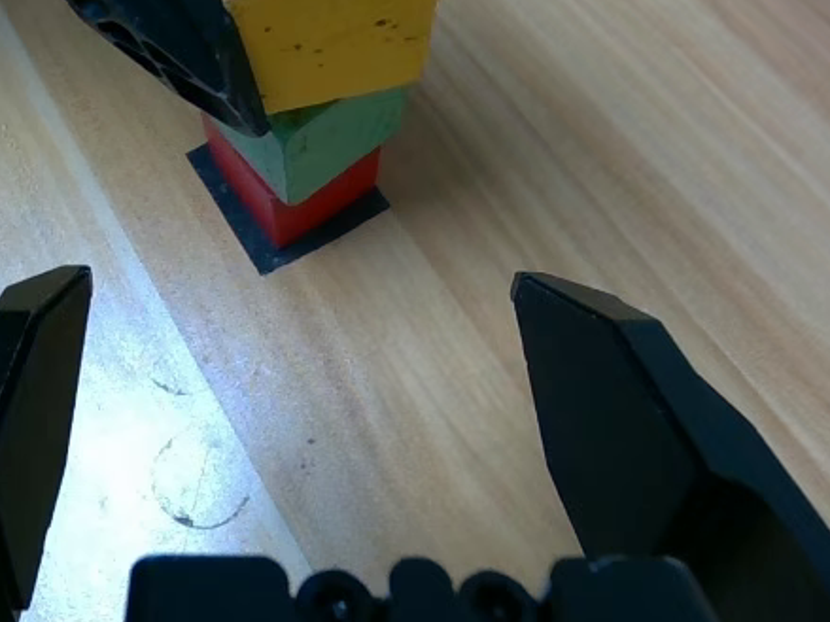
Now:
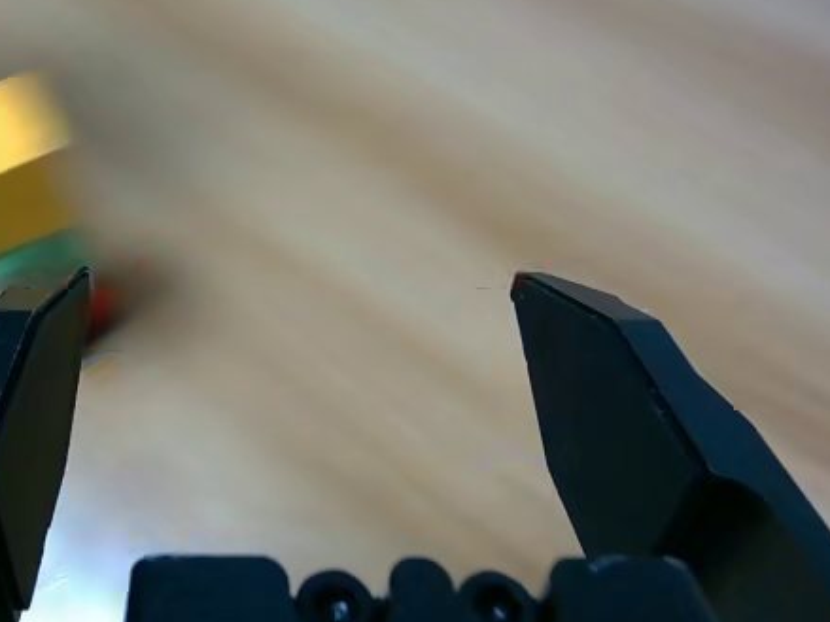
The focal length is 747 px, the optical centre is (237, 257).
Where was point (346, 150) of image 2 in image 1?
[761, 26]
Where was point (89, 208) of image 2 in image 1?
hidden
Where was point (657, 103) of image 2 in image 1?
out of view
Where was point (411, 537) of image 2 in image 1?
out of view
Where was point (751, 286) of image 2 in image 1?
out of view
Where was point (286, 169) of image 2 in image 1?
[661, 35]
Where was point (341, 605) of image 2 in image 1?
on the gripper
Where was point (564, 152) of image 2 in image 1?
out of view
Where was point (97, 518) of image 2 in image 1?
[314, 457]
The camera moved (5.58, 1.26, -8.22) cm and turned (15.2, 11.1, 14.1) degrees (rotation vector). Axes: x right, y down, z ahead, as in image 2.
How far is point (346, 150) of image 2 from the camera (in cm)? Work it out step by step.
In image 1: (761, 26)
Lens distortion: too large to triangulate
Estimated depth ≈ 38.3 cm
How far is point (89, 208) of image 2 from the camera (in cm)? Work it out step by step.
In image 1: hidden, so can't triangulate
Estimated depth ≈ 36.9 cm
